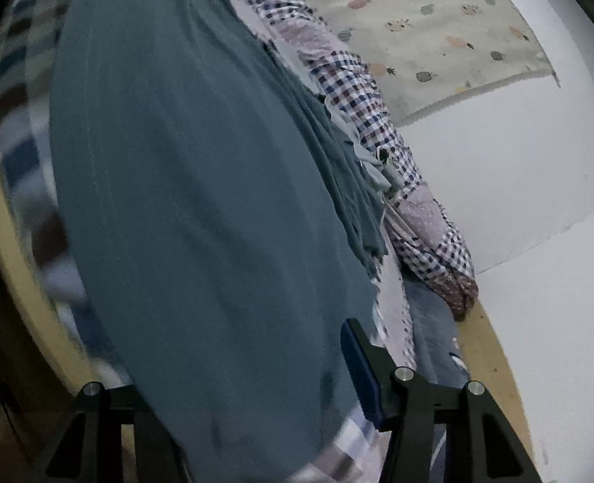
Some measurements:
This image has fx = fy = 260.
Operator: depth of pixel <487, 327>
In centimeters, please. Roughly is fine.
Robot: 94
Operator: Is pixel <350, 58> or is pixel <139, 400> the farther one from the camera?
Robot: pixel <350, 58>
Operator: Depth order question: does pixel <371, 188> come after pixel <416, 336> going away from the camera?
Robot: nope
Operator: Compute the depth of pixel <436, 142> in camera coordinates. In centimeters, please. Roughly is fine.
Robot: 121
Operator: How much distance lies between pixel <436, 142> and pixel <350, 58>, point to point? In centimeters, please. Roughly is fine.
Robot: 70
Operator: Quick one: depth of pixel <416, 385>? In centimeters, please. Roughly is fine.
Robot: 7
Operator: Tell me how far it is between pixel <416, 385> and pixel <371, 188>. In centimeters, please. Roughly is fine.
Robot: 57
